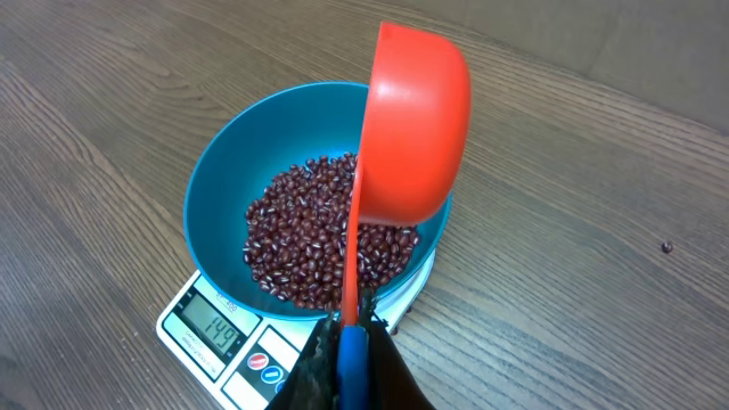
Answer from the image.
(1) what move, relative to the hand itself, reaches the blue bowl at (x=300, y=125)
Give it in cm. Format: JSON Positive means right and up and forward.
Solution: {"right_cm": -5.0, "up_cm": 0.6, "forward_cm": 21.9}
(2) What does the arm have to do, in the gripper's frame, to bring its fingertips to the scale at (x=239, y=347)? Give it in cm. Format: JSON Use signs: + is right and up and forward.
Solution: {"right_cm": -9.0, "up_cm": -13.9, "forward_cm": 13.0}
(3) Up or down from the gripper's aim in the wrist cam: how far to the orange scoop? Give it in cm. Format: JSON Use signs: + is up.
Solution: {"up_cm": 5.5}
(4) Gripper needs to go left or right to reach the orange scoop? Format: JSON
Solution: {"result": "right"}
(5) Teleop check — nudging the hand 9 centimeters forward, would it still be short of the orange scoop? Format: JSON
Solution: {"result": false}
